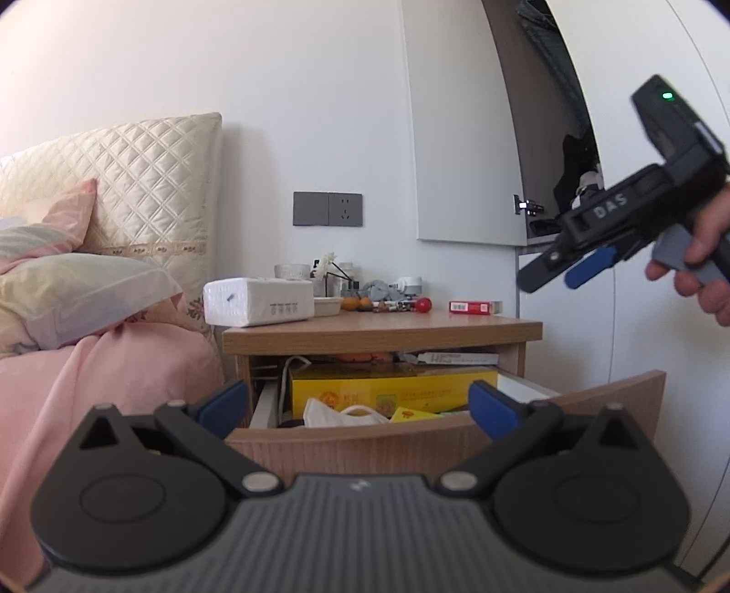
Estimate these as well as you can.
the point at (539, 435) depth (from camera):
7.3 cm
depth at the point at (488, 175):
88.2 cm
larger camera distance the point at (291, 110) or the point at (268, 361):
the point at (291, 110)
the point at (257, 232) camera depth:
78.2 cm
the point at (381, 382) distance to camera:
38.7 cm
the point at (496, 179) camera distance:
88.7 cm
